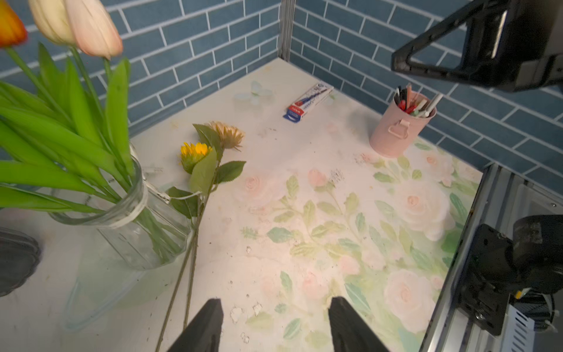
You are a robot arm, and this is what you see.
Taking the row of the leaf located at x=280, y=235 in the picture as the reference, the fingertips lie below it.
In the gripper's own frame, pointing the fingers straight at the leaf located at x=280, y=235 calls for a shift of 1.0 centimeters right and 16.5 centimeters down.
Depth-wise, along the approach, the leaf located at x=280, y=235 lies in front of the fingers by 24.5 centimeters.
